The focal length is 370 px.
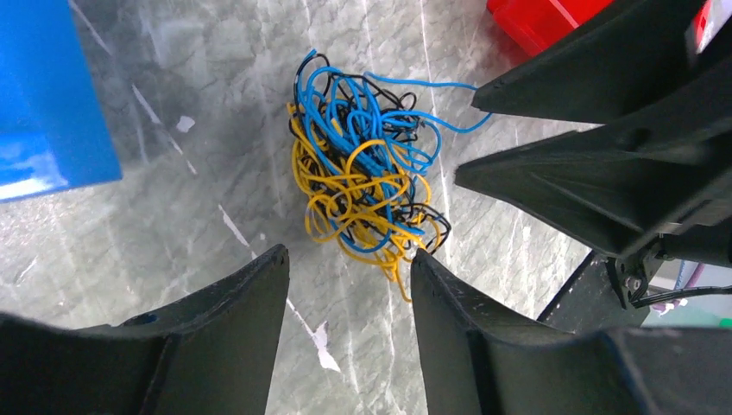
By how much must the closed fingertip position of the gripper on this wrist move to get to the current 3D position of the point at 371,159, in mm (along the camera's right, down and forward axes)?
(9, -40, 15)

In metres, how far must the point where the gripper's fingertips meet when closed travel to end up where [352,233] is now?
0.037

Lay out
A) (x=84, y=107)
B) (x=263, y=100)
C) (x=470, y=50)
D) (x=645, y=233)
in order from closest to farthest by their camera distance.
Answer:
(x=84, y=107) → (x=645, y=233) → (x=263, y=100) → (x=470, y=50)

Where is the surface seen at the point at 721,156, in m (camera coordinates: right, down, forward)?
(0.105, -0.016, 0.109)

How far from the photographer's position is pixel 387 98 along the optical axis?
20.8 centimetres

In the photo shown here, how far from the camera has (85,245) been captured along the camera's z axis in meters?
0.145

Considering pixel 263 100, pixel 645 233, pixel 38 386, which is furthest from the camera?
pixel 263 100

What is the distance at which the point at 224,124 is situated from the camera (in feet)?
0.548

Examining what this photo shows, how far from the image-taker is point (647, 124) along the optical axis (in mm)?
117

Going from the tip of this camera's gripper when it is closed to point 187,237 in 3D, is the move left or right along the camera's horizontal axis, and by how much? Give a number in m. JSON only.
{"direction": "left", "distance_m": 0.072}

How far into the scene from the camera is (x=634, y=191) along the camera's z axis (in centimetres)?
14.3

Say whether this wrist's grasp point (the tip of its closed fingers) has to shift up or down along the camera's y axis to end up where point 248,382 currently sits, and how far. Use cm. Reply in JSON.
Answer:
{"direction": "down", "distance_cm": 2.8}

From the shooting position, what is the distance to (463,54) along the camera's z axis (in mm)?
237

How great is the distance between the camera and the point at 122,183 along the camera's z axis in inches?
5.87

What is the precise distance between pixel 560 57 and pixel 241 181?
15.7cm

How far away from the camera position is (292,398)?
0.198 metres

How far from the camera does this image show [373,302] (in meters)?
0.219

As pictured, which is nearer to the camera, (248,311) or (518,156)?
(248,311)

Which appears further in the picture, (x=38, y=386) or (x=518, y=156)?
(x=518, y=156)

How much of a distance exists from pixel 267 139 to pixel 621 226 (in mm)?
164

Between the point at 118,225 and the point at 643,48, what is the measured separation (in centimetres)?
22.9

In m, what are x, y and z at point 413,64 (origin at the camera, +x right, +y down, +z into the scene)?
(0.028, -0.085, 0.217)

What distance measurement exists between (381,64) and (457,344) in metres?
0.170

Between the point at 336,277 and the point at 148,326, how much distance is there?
13.7cm

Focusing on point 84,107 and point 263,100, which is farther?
point 263,100

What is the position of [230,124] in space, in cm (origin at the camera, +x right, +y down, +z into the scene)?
(-6.1, -3.9, 16.8)
